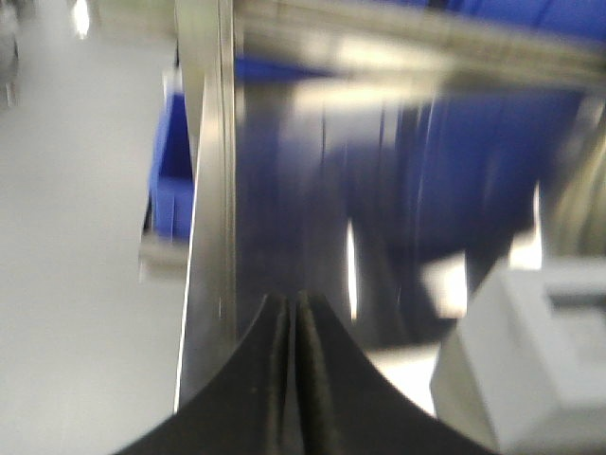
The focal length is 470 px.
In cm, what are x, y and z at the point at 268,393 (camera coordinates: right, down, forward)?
(-0.4, 3.0, 7.5)

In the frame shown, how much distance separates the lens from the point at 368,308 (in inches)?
13.72

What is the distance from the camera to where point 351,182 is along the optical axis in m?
0.445

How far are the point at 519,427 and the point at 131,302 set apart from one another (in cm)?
110.0

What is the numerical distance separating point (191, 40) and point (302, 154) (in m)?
0.206

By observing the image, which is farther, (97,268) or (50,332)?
(97,268)

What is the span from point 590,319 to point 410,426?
0.271 m

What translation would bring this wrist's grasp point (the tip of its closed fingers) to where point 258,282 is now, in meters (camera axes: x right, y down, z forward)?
(-0.027, 0.027, 0.234)

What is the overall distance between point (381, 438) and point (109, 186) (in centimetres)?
156.2

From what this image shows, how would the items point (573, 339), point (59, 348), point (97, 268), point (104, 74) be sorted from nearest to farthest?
point (573, 339), point (59, 348), point (97, 268), point (104, 74)

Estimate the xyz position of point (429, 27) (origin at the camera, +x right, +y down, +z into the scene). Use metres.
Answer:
(0.172, -0.229, 0.606)

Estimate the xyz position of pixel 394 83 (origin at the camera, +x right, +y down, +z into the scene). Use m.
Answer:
(0.123, -0.151, 0.581)

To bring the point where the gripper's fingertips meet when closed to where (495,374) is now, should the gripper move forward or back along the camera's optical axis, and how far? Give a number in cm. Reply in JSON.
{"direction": "forward", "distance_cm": 17.0}

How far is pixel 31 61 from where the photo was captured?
1.956 metres

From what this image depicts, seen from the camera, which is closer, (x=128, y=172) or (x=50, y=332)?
(x=50, y=332)

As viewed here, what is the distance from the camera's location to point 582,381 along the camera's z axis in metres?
0.241

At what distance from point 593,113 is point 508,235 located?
27.3cm

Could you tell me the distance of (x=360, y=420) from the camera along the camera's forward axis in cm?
6.8

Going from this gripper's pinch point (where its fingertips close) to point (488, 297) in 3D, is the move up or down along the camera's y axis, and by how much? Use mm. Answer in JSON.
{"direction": "down", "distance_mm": 28}

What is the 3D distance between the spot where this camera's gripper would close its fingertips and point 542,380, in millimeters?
191

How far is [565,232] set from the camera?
16.70 inches

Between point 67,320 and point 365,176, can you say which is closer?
point 365,176

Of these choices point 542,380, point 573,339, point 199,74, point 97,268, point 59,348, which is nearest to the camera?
point 542,380

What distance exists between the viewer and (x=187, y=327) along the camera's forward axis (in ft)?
1.066

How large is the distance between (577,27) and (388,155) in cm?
42.2

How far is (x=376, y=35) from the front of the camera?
0.588 m

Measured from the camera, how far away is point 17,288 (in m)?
1.206
